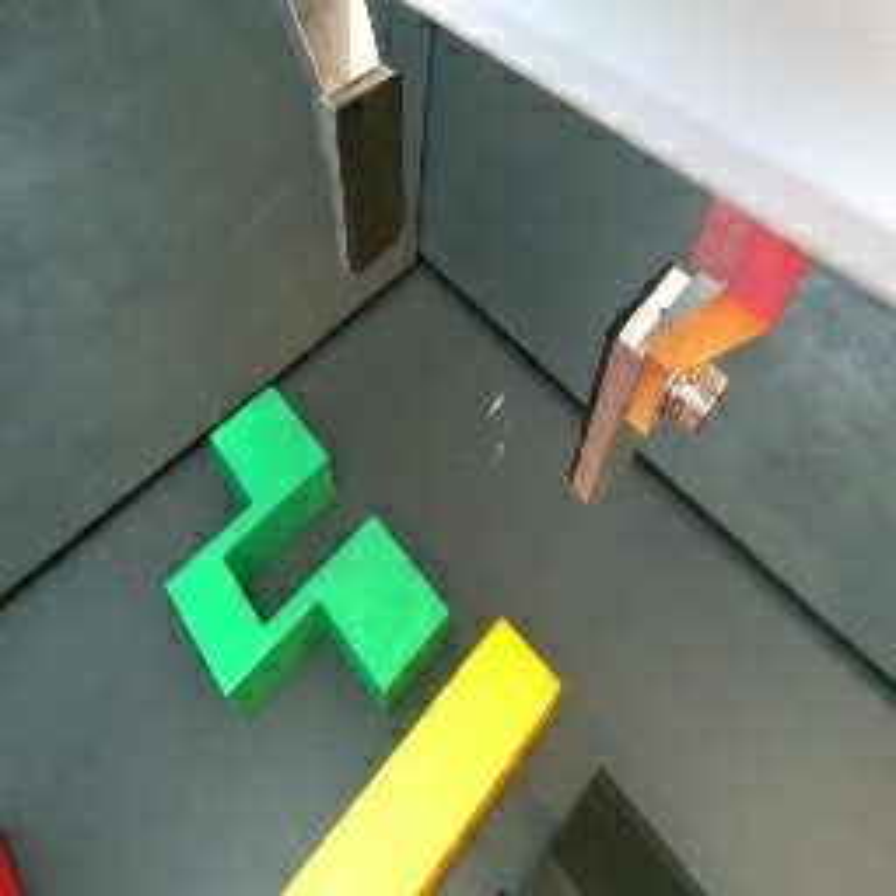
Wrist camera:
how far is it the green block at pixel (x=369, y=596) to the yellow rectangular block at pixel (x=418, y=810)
Approx. 0.082 metres.

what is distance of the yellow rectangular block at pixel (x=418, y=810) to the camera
Approx. 0.229 metres.

